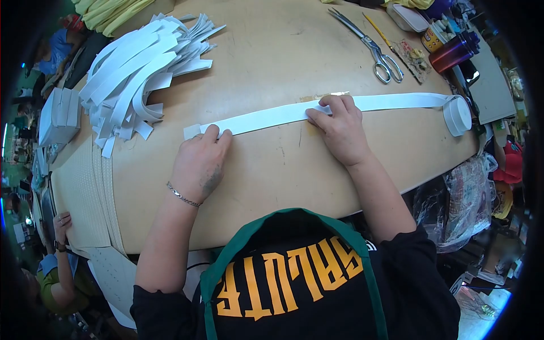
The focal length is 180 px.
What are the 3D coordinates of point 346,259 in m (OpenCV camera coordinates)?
(0.093, 0.105, 0.180)

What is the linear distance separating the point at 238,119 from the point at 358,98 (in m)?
0.229

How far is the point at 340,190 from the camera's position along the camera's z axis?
0.289 metres

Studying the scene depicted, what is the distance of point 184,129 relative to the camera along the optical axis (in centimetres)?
28.6

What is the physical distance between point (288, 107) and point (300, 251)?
0.232 m

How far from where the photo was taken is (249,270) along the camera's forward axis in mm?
189

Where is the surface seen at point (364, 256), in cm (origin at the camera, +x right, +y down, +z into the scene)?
(10.4, 9.1, 15.7)

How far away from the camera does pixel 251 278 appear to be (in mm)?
182

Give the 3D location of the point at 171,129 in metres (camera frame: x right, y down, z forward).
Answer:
(-0.190, -0.085, 0.288)

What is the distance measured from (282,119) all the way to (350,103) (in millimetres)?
115

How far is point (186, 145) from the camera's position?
0.216 m

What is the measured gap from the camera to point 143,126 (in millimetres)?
280

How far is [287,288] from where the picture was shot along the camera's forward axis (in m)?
0.181

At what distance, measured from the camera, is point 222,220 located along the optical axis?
0.938 ft

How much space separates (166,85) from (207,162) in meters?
0.165

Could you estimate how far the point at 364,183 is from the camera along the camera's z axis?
24.1 cm
